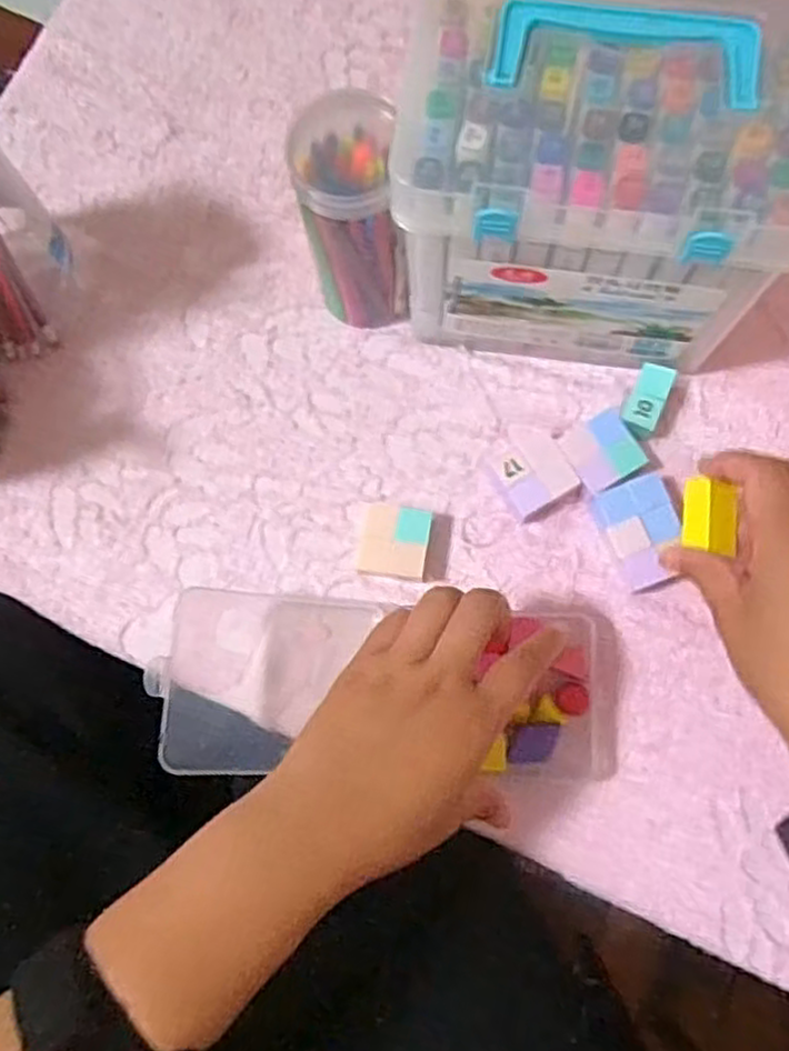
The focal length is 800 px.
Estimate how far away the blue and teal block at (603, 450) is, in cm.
48.4
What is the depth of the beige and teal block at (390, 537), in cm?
47.3
